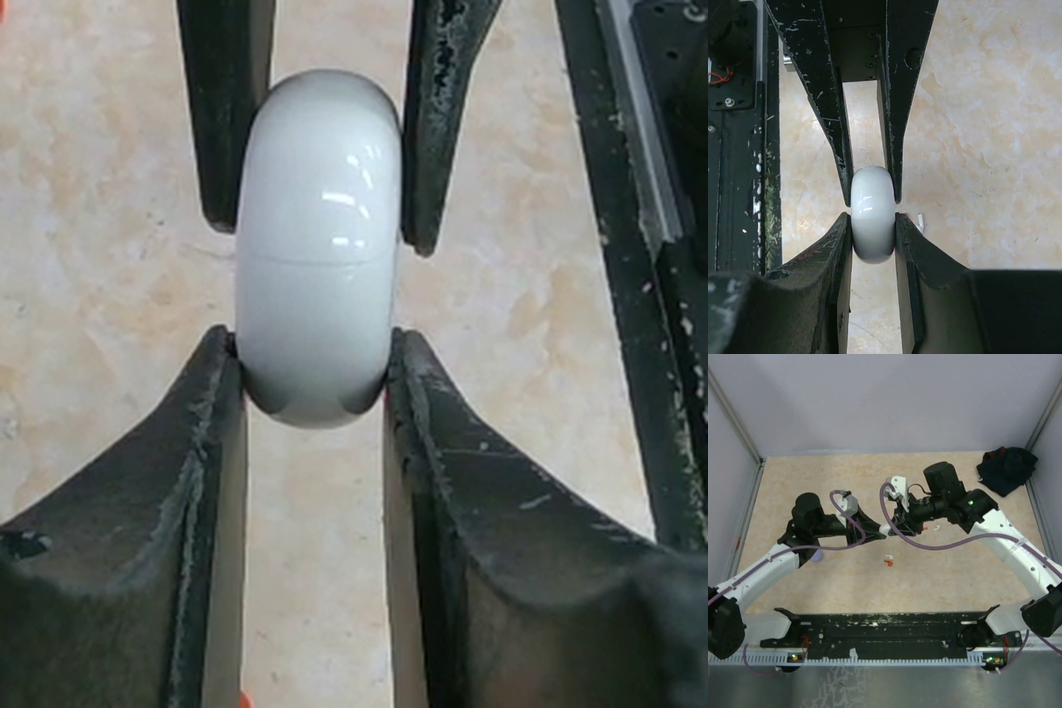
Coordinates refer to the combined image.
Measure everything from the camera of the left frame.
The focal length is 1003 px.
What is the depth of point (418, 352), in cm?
14.2
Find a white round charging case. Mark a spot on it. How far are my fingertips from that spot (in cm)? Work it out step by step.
Where the fingertips would meet: pixel (321, 358), depth ≈ 14.9 cm
White round charging case: pixel (320, 248), depth ≈ 12.3 cm
Ahead = object depth - fingertip depth = 12.3 - 14.9 = -2.6 cm
Right of the fingertips ≈ 0.0 cm
Down from the fingertips ≈ -1.7 cm
Straight-line distance = sqrt(ahead^2 + right^2 + down^2) = sqrt((-2.6)^2 + 0.0^2 + (-1.7)^2) = 3.1 cm
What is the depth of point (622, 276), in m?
0.495
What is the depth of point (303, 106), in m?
0.129
